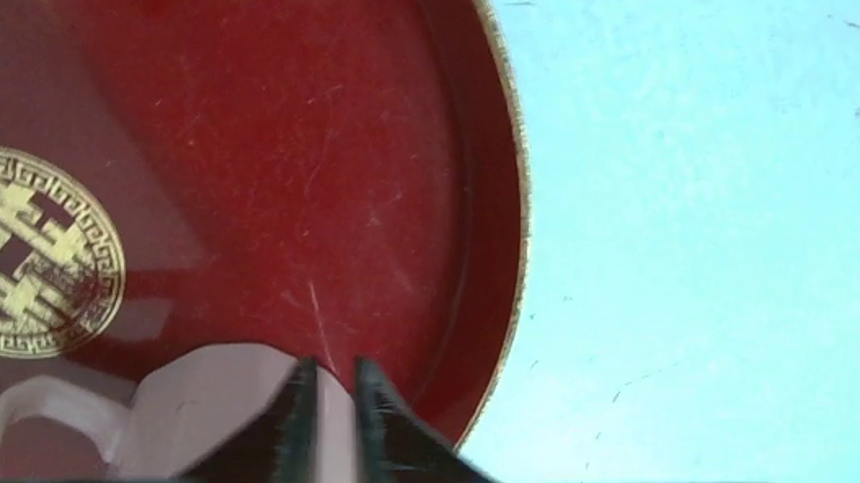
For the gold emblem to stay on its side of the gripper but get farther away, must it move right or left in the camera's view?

left

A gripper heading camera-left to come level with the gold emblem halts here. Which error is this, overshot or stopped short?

stopped short

